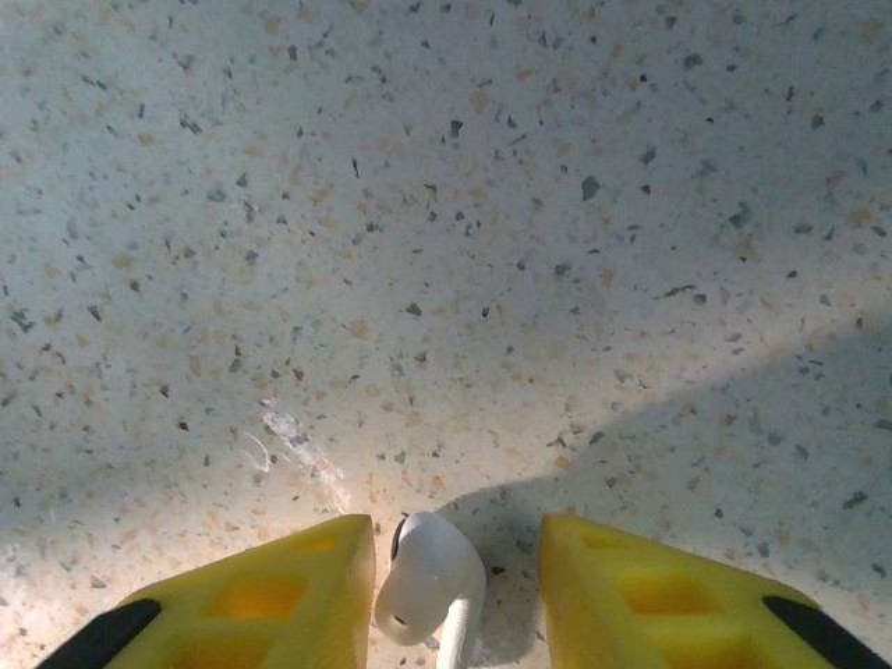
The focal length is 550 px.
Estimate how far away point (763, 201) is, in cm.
9.7
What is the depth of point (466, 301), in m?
0.105
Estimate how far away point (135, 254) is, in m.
0.114
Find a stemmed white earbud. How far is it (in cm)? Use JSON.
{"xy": [435, 584], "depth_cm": 8.7}
